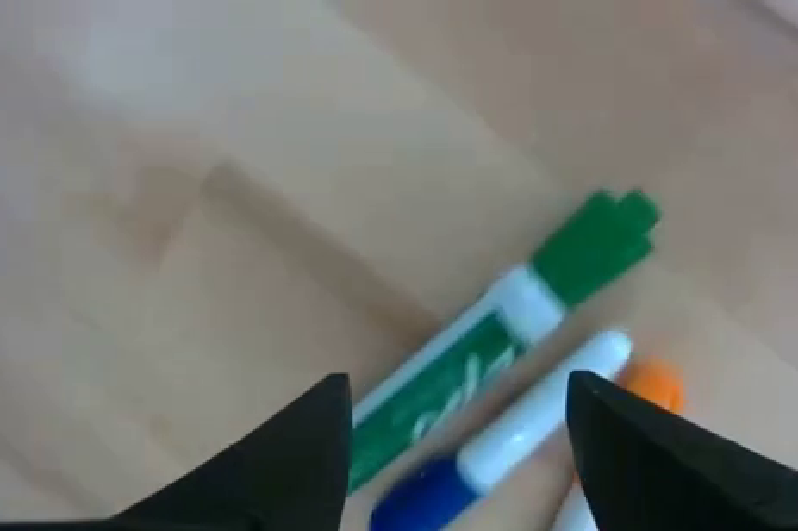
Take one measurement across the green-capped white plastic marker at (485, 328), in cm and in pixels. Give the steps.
True size ≈ 1.6 cm
Edge pixels: (469, 308), (514, 362)
Size in pixels = sqrt((514 - 469)^2 + (362 - 308)^2) = 70 px
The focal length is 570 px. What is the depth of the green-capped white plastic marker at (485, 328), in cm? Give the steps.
Depth = focal length * true size / size in pixels = 570 * 1.6 / 70 = 13.0 cm
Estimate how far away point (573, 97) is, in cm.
12.2
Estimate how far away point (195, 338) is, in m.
0.152
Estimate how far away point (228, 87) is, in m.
0.133
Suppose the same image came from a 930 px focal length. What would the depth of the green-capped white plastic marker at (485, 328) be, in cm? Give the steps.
Depth = focal length * true size / size in pixels = 930 * 1.6 / 70 = 21.3 cm
